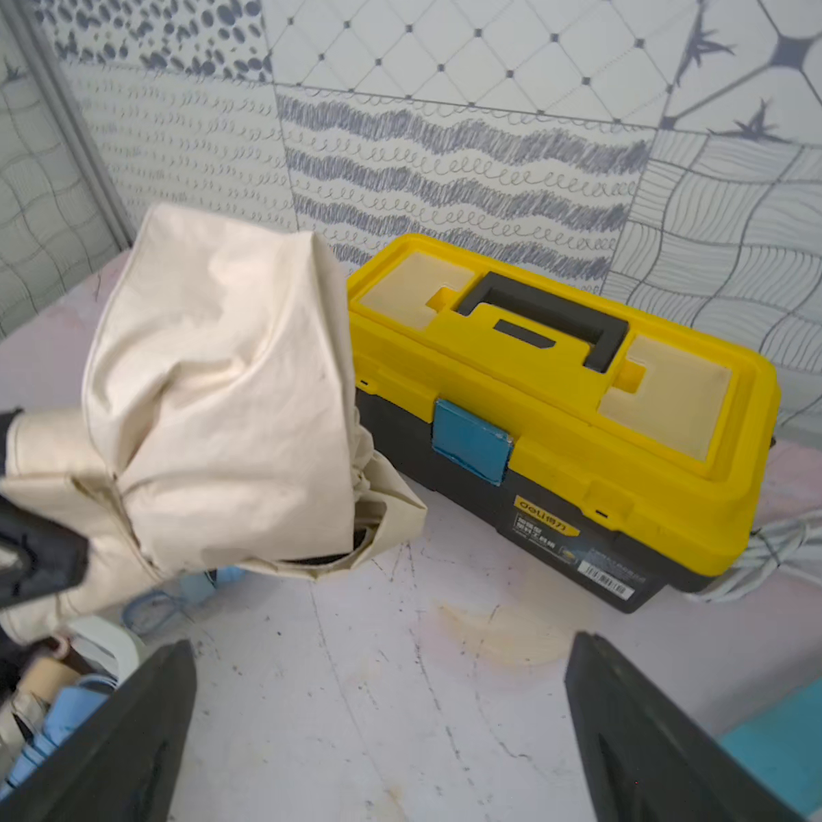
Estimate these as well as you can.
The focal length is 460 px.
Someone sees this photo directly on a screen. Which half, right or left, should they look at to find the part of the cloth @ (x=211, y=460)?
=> left
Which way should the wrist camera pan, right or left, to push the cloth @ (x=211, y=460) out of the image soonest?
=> right
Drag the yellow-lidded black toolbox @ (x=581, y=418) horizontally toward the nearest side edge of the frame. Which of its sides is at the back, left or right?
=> left
